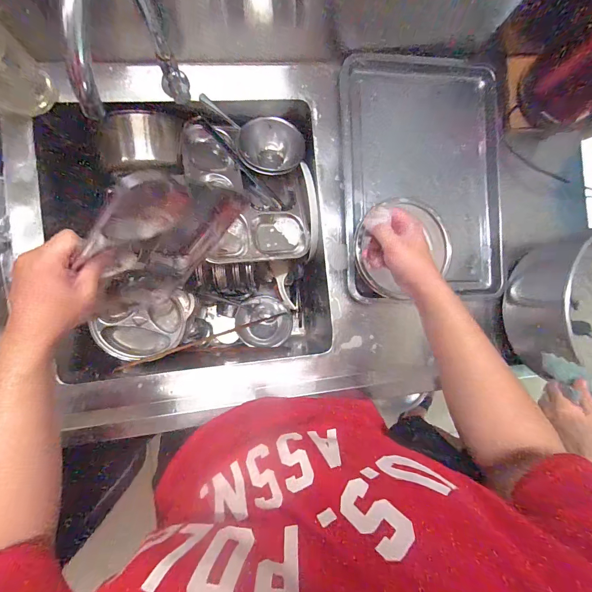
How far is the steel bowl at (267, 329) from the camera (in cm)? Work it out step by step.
Edge pixels: (234, 322), (293, 322)
True span: about 14.5 cm
Span in the image = 293 - 234 = 59 px
Focal length: about 320 px
Distance from the camera = focal length * true span / span in the image = 320 * 14.5 / 59 = 78.6 cm
